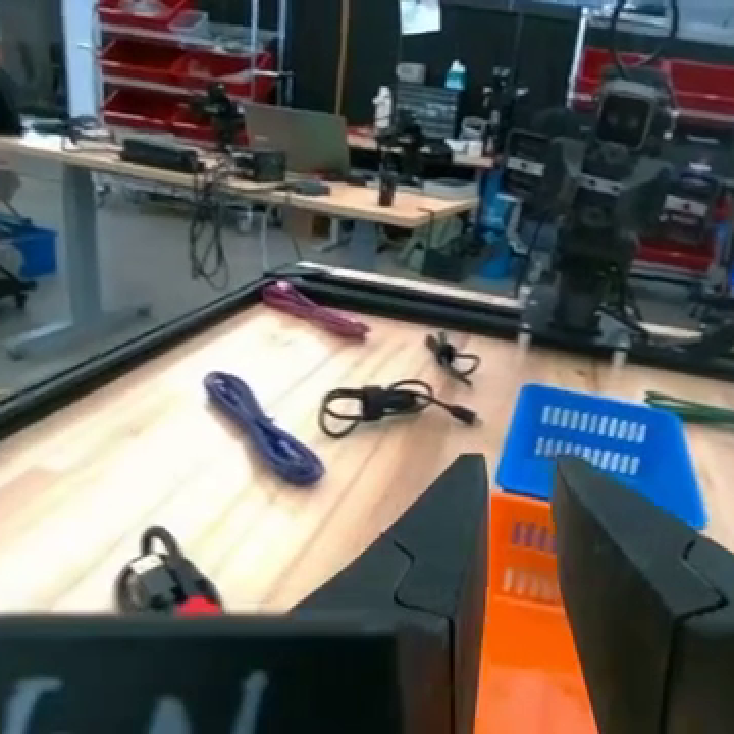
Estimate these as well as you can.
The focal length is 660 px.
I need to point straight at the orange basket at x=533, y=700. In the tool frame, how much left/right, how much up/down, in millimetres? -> Right: 20 mm and down: 178 mm
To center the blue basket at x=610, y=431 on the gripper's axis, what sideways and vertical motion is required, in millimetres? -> Right: 98 mm and down: 153 mm
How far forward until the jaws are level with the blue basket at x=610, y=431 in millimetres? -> About 352 mm
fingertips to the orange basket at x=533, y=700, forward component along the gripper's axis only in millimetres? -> About 126 mm
